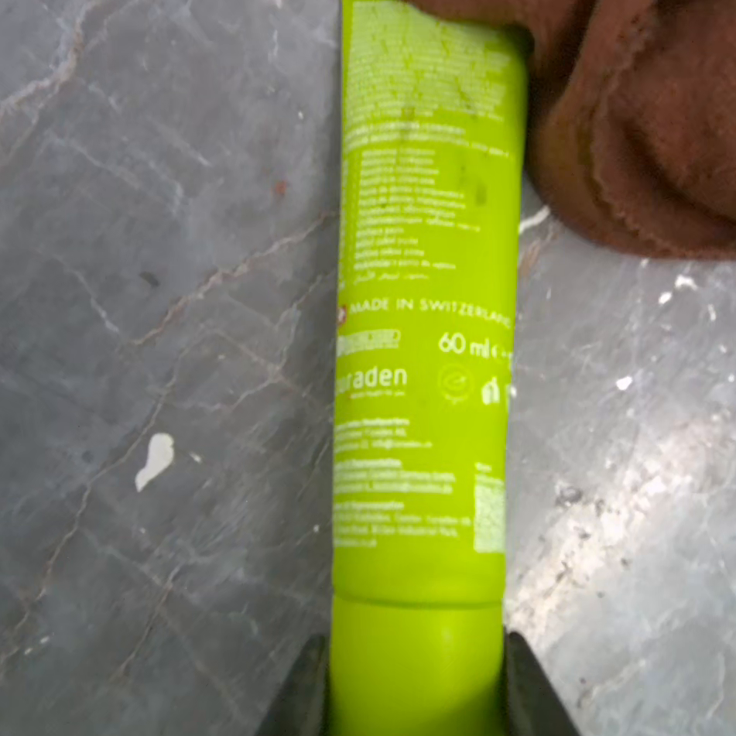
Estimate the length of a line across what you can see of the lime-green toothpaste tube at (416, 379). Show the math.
Physical size ~ 3.0 cm
Endpoints: (336, 378), (509, 382)
Size in the image = sqrt((509 - 336)**2 + (382 - 378)**2) = 173 px
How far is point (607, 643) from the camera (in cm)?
11.4
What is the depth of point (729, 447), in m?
0.121
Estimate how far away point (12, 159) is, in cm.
11.4
